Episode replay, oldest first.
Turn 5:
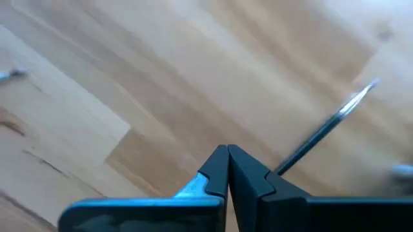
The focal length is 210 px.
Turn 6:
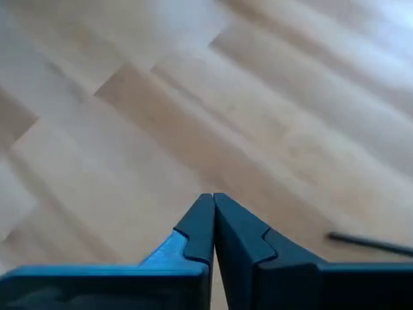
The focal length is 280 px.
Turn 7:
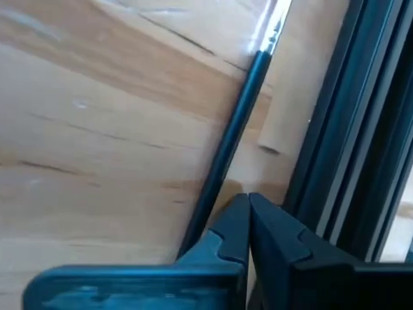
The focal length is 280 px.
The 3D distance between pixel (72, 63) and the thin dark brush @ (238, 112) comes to five centimetres.
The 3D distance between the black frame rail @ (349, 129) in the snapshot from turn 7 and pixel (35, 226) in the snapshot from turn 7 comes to twelve centimetres.
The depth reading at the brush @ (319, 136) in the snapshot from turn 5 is seventeen centimetres.
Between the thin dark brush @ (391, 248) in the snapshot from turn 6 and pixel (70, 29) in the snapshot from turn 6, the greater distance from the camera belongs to pixel (70, 29) in the snapshot from turn 6.
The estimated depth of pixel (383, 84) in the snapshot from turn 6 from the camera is twenty-three centimetres.
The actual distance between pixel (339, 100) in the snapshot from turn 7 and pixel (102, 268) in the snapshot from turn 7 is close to twelve centimetres.
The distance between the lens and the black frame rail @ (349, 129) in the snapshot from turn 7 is eleven centimetres.
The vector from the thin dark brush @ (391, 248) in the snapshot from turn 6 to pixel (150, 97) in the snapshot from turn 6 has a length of twenty centimetres.
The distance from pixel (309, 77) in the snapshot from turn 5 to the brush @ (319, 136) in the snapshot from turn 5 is five centimetres.
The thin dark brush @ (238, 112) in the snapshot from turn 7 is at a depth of ten centimetres.
